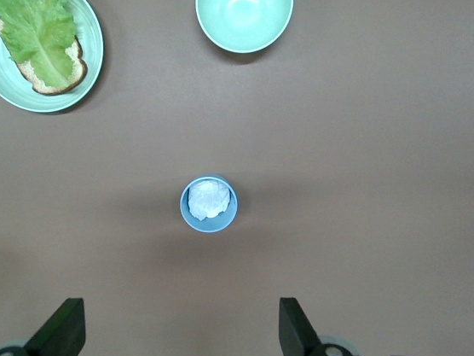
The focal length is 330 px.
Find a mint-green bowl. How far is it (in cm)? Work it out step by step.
Pixel: (244, 8)
Endpoints: (196, 12), (291, 12)
Apparent size = 291 − 196 = 95 px
Actual size ≈ 13.4 cm
Distance from the camera = focal length × actual size ÷ apparent size = 330 × 13.4 ÷ 95 = 46.5 cm
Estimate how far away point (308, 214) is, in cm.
56.0
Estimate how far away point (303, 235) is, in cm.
56.6
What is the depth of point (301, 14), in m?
0.505
